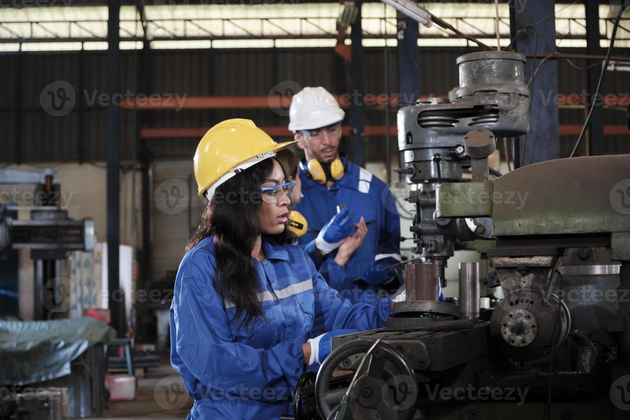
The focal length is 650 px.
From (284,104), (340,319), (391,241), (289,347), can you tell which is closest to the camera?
(289,347)

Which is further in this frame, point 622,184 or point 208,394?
point 208,394

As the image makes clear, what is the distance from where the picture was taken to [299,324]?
1.53 meters

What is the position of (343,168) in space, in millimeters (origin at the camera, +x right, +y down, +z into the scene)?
(123, -177, 2758)

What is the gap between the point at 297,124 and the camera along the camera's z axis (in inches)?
110

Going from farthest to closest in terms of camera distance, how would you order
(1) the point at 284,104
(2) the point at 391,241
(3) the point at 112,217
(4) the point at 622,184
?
(1) the point at 284,104, (3) the point at 112,217, (2) the point at 391,241, (4) the point at 622,184

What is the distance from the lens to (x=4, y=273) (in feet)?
32.0

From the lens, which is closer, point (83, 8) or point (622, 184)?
point (622, 184)

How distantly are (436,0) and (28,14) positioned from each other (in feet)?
22.0

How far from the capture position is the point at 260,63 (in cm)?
1124

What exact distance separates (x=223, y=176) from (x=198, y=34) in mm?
10268

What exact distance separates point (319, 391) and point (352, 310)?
716mm

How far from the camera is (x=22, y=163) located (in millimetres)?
10992

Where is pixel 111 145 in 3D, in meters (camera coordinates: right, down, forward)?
(-2.04, -0.64, 6.52)

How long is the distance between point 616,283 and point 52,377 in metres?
4.31

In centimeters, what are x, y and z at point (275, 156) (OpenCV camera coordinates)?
(-10, -13, 162)

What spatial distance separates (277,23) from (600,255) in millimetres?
10226

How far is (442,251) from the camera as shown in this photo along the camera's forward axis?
196cm

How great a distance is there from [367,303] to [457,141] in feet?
1.75

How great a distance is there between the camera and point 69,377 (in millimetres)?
4895

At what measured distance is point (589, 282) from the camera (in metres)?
1.48

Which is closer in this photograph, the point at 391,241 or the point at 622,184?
the point at 622,184

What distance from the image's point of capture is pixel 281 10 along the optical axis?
10.9 meters
